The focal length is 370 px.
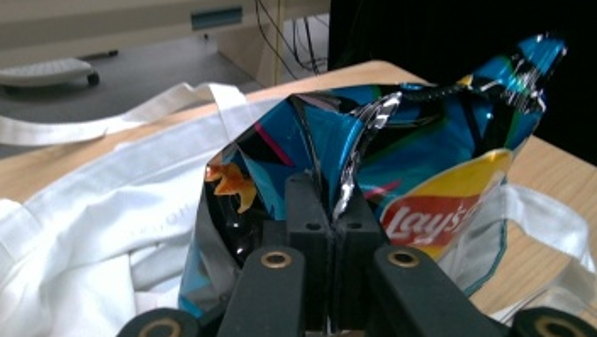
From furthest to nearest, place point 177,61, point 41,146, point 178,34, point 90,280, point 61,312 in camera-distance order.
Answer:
point 177,61, point 178,34, point 41,146, point 90,280, point 61,312

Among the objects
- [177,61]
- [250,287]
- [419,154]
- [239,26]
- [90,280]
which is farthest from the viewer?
[177,61]

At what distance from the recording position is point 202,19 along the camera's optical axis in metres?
1.372

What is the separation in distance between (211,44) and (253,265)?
2259mm

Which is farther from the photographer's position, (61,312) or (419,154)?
(61,312)

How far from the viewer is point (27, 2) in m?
1.051

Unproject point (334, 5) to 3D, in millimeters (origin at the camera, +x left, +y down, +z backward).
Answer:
(-137, -620, -1428)

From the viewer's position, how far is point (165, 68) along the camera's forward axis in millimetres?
1867

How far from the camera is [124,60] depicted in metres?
1.916

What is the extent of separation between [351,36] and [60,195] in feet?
4.401

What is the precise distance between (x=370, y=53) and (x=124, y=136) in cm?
127.9

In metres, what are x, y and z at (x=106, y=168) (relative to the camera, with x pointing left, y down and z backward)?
(0.141, 0.000, -0.262)

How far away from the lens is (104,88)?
1666 millimetres

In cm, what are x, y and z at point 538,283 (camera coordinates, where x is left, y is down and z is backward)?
(-19.0, 9.2, -29.8)

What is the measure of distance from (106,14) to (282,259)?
1381 millimetres

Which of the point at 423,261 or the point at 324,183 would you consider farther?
the point at 324,183

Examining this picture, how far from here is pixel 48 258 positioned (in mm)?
213

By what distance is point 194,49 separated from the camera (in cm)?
207.3

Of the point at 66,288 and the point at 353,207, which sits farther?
the point at 66,288

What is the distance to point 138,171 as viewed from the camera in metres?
0.277

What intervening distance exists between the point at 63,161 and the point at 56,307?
0.197 metres

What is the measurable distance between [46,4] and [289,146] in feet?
4.274

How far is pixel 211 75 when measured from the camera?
184.3 centimetres
